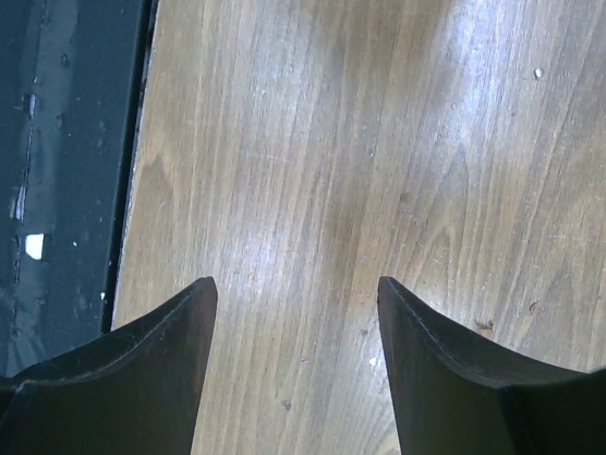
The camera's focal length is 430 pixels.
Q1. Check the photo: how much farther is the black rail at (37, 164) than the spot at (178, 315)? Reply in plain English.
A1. The gap is 16.1 centimeters.

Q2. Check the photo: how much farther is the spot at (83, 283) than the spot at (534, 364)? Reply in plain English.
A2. The gap is 20.0 centimeters.

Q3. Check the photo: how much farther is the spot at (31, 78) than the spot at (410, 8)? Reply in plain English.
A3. The gap is 4.2 centimeters.

